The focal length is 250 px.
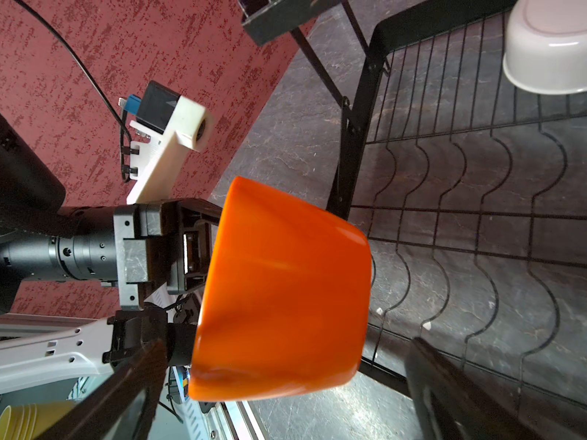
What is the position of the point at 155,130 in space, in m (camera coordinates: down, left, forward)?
(-0.062, 0.103, 0.178)

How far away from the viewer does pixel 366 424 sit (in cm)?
26.9

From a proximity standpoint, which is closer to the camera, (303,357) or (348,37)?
(303,357)

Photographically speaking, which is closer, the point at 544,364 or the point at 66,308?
the point at 544,364

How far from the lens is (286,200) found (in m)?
0.120

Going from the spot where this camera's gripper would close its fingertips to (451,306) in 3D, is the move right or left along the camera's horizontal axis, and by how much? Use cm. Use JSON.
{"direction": "right", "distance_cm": 16.2}

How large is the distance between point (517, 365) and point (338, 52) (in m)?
0.518

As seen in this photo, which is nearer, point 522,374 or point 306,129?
point 522,374

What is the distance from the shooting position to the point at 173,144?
18.0 centimetres

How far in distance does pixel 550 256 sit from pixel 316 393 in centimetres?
27.0

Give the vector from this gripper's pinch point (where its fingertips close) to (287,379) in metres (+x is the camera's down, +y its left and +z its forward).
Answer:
(0.014, -0.003, 0.009)

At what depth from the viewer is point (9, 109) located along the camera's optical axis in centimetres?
39.4

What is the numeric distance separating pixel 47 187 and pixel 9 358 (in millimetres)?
281

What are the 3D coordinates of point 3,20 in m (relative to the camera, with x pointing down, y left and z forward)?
(-0.287, 0.445, 0.351)

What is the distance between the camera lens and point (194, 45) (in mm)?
511

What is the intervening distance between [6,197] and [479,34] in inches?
19.15

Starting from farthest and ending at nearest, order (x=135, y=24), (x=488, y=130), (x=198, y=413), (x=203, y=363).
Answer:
(x=135, y=24) > (x=198, y=413) > (x=488, y=130) > (x=203, y=363)

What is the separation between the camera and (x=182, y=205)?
17.7 cm

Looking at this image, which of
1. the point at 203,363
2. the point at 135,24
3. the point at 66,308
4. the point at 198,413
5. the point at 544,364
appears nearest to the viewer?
the point at 203,363

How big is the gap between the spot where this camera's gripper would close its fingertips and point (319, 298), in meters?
0.027

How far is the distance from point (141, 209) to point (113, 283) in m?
0.072

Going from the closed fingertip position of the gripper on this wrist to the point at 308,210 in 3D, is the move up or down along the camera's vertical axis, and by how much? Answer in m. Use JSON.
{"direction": "up", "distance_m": 0.052}

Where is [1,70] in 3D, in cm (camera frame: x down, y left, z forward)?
(-22.6, 47.2, 37.1)

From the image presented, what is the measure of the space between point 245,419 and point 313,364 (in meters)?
0.330

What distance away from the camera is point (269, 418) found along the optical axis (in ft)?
1.100

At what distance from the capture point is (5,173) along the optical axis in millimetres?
136

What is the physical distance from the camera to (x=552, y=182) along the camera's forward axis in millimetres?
239
